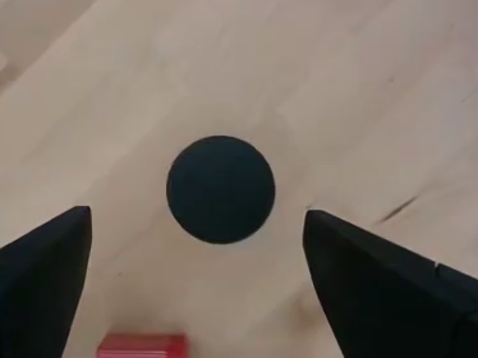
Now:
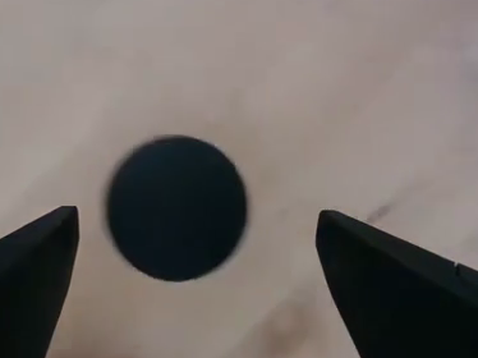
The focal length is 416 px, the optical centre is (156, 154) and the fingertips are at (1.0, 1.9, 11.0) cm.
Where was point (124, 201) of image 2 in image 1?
[180, 186]
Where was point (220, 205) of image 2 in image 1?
[253, 192]
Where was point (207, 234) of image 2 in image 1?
[243, 212]
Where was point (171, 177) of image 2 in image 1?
[216, 167]
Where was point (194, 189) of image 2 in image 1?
[233, 177]
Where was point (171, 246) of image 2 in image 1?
[216, 220]
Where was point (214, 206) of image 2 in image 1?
[248, 190]
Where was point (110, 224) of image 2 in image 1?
[169, 203]
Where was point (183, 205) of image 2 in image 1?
[225, 189]
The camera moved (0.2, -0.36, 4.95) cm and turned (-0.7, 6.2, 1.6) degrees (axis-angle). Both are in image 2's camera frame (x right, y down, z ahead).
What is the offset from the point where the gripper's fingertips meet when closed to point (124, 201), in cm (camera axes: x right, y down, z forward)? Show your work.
Match in image 1: (180, 186)
Lens distortion: small
Without the rotation = (180, 186) rotated by (0.7, -6.2, -1.6) degrees = (136, 181)
Parallax in y = 181 - 201 = -20 px
Pixels from centre = 181 - 154 = 27 px
Depth = (focal length * move down - pixels from centre * move ahead) / parallax = (416 * (-0.36) - 27 * 4.95) / (-20) = (-149.76 - 133.65) / (-20) = -283.41 / (-20) = 14.2 cm
Right of the camera = (x - centre x) * depth / focal length = (124 - 156) * 14.2 / 416 = -1.1 cm
Down from the camera = (y - centre y) * depth / focal length = (201 - 154) * 14.2 / 416 = 1.6 cm
From the fingertips = (right, down, depth) - fingertips = (-1.1, 1.6, 14.2) - (1.0, 1.9, 11.0) = (-2.1, -0.3, 3.2) cm
If I closed now, would that point be between the fingertips? no
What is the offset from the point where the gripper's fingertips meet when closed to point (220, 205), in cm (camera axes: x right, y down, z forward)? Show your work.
Match in image 1: (253, 192)
Lens distortion: small
Without the rotation = (253, 192) rotated by (0.7, -6.2, -1.6) degrees = (207, 184)
Parallax in y = 184 - 205 = -21 px
Pixels from centre = 184 - 154 = 30 px
Depth = (focal length * move down - pixels from centre * move ahead) / parallax = (416 * (-0.36) - 30 * 4.95) / (-21) = (-149.76 - 148.5) / (-21) = -298.26 / (-21) = 14.2 cm
Right of the camera = (x - centre x) * depth / focal length = (220 - 156) * 14.2 / 416 = 2.2 cm
Down from the camera = (y - centre y) * depth / focal length = (205 - 154) * 14.2 / 416 = 1.7 cm
From the fingertips = (right, down, depth) - fingertips = (2.2, 1.7, 14.2) - (1.0, 1.9, 11.0) = (1.2, -0.2, 3.2) cm
If I closed now, would that point be between the fingertips? no
